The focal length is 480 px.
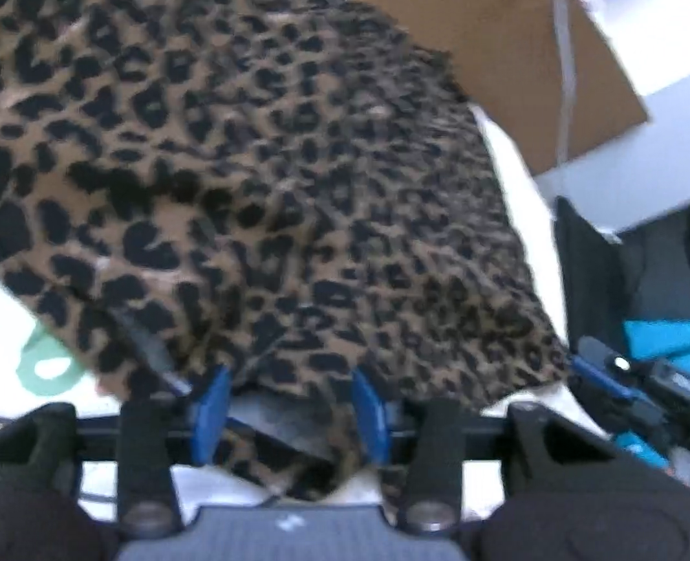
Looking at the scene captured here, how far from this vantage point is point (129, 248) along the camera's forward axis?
0.622 ft

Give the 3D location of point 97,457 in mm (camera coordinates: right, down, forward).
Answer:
(-48, 36, 81)

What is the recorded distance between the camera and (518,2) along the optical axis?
460 millimetres

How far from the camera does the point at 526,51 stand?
0.51m

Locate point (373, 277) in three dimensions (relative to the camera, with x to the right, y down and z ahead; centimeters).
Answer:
(1.7, -0.2, 29.0)

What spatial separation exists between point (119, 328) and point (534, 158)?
1.987 ft

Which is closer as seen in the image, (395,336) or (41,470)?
(41,470)

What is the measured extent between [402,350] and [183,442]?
0.731 feet

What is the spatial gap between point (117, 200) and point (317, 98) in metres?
0.15

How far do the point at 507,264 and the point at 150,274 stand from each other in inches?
13.82

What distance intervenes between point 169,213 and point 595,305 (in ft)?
2.03

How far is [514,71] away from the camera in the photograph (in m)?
0.53

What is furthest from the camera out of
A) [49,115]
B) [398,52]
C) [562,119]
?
[562,119]

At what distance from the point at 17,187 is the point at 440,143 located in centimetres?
33.9

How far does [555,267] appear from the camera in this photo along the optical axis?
56.7 centimetres

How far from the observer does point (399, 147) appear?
355 millimetres

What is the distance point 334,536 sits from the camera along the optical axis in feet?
0.18

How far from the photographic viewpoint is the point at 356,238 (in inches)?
11.28

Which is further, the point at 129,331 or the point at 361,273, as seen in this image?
the point at 361,273

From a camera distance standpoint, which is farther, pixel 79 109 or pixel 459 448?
pixel 79 109

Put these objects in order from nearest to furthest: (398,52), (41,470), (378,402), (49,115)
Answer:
(41,470)
(378,402)
(49,115)
(398,52)

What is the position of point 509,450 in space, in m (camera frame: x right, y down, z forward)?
(0.033, 0.033, 0.085)

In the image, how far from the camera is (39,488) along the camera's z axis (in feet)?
0.19
